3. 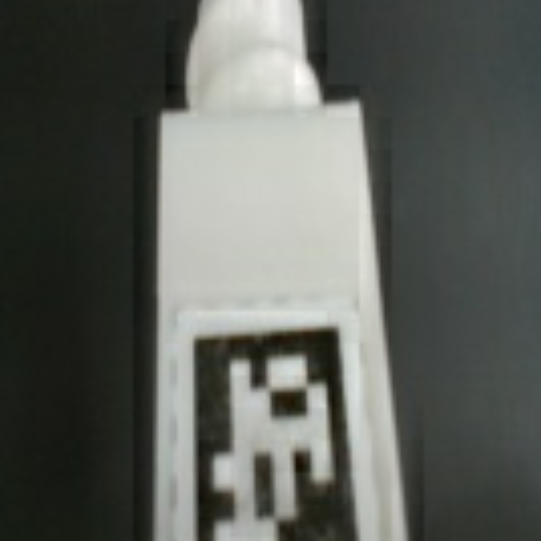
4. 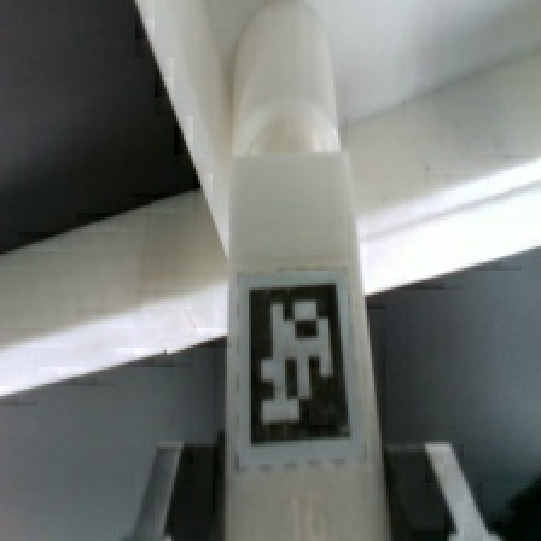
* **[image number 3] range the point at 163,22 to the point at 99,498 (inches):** 3
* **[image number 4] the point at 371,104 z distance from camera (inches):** 5
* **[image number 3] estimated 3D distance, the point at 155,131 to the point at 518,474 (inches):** 5
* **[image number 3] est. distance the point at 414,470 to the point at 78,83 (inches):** 5
